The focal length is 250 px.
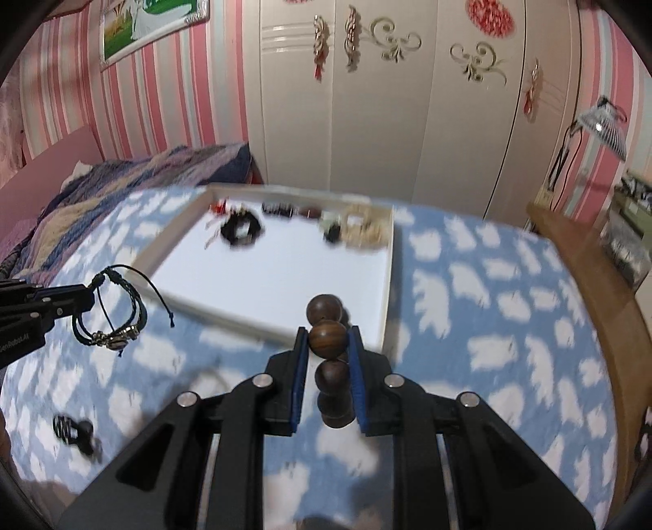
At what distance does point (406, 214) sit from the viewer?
0.416 m

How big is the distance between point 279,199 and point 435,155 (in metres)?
0.878

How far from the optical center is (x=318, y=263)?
32.5cm

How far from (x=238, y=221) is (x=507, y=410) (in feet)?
1.429

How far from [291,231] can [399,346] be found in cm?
22.5

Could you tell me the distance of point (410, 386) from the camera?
0.226 feet

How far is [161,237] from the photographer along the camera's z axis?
316 millimetres

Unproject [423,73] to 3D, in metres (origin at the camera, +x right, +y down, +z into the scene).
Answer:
(0.386, -0.772, 0.719)

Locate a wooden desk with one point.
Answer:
(591,293)

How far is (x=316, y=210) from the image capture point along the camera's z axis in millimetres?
393

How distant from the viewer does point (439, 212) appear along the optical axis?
42.6cm

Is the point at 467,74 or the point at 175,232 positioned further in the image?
the point at 467,74

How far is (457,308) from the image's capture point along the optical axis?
27.9 centimetres

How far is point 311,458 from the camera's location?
167 millimetres

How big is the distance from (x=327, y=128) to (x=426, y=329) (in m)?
0.976

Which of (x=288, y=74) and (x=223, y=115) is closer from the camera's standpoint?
(x=288, y=74)

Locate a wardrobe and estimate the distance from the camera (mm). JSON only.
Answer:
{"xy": [387, 102], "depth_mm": 841}

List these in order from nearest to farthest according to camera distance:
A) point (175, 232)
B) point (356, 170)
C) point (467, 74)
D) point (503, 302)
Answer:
point (503, 302)
point (175, 232)
point (467, 74)
point (356, 170)

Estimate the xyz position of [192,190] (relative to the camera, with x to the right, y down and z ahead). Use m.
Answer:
(-0.286, -0.165, 0.463)

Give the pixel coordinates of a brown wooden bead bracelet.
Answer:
(326, 340)
